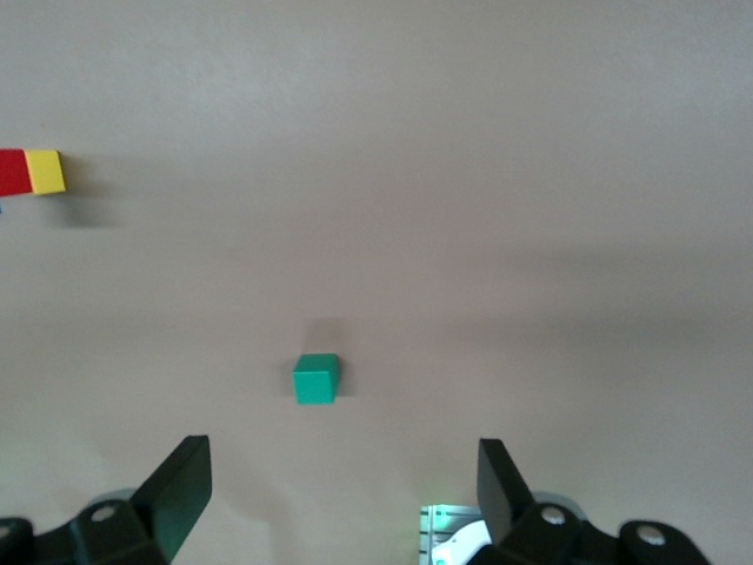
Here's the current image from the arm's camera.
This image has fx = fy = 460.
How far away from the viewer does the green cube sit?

585 millimetres.

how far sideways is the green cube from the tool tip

64 millimetres to the left.

